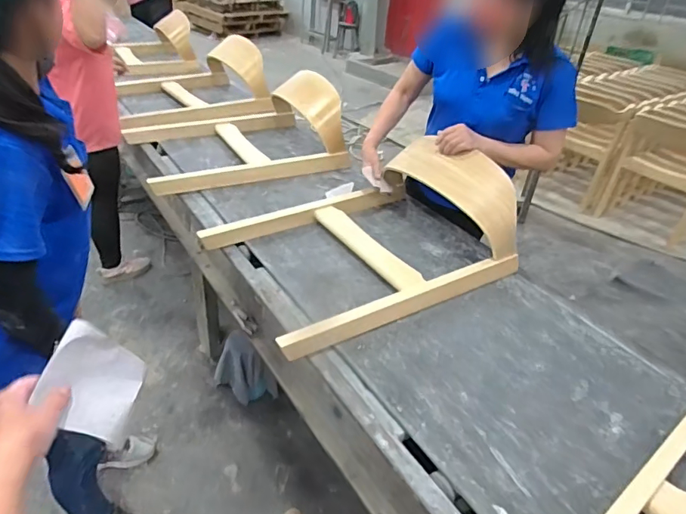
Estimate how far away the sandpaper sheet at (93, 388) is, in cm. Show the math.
Edges: (111, 337), (59, 429)
Physical size ≈ 12.2 cm
Size in the image = √((111 − 59)² + (429 − 337)²) = 106 px
Focal length ≈ 480 px
Depth = focal length × physical size ÷ size in the image = 480 × 12.2 ÷ 106 = 55.2 cm
